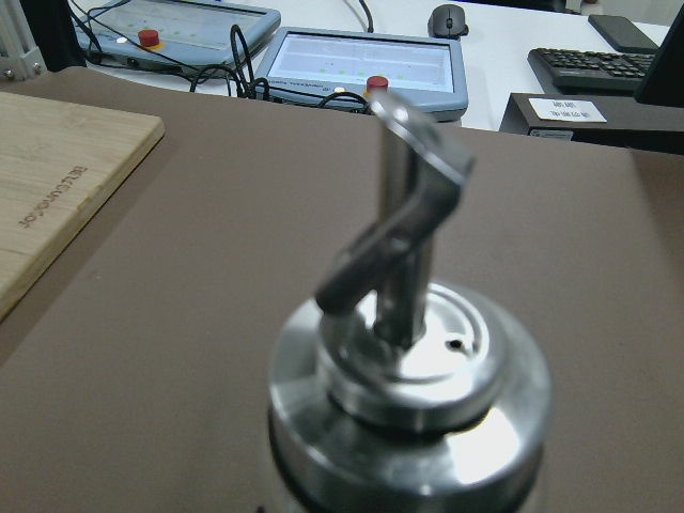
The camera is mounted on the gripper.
**Question:** Which of these is closer to the viewer: point x=268, y=165 or point x=588, y=470?
**Answer:** Point x=588, y=470.

**Question:** What's the camera depth reading for point x=84, y=285?
**Answer:** 31.3 centimetres.

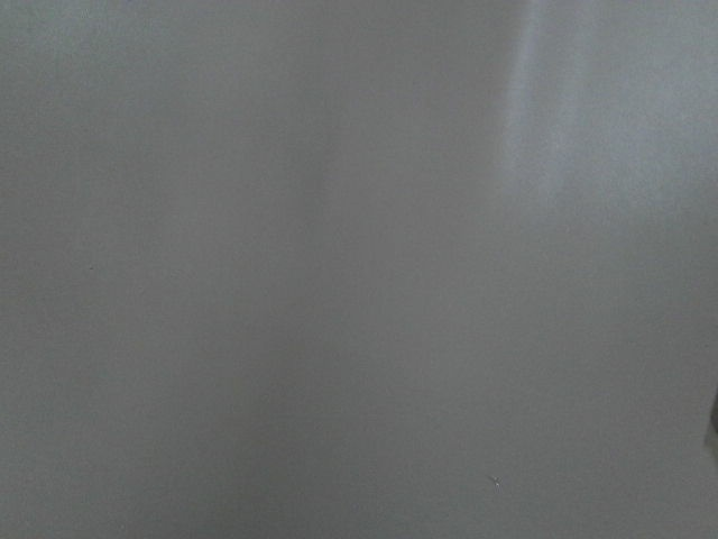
**Question:** What's the camera depth reading for point x=250, y=216?
**Answer:** 34.0 centimetres.

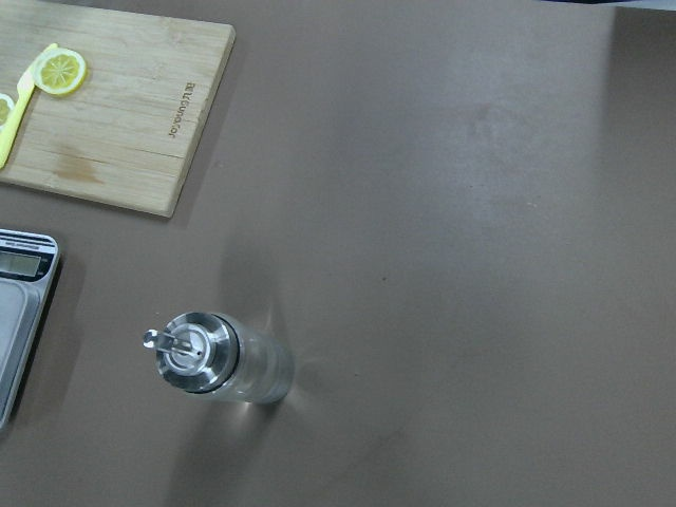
**Question:** What's the camera depth reading for point x=545, y=467?
**Answer:** 41.4 centimetres.

